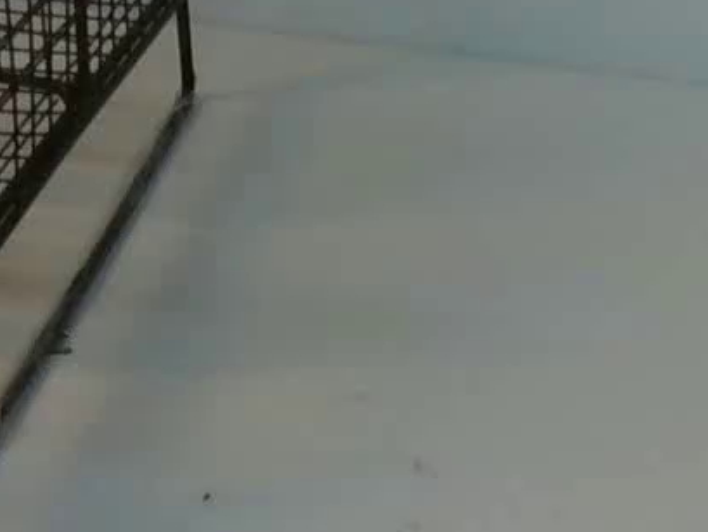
Query: Estimate how far from the lens the spot at pixel x=37, y=97 is. In inches, please.
Result: 19.1 inches
Query: Could you estimate how far the spot at pixel x=658, y=167 is from the camera in inches?
Result: 20.6 inches
Query: Say the depth of the spot at pixel x=651, y=231. In inches, please.
Result: 19.2 inches
Query: Does the spot at pixel x=624, y=151 sit beyond the 10 inches mark from the camera?
Result: Yes
Query: What distance separates the spot at pixel x=267, y=278 from the camera in inches?
Result: 18.1 inches
Query: How far apart, point to point, are the spot at pixel x=37, y=97 and the spot at pixel x=82, y=97 in inches?
Result: 1.2 inches
Query: Compute the depth of the spot at pixel x=82, y=97 in camera coordinates. In inches, please.
Result: 18.0 inches
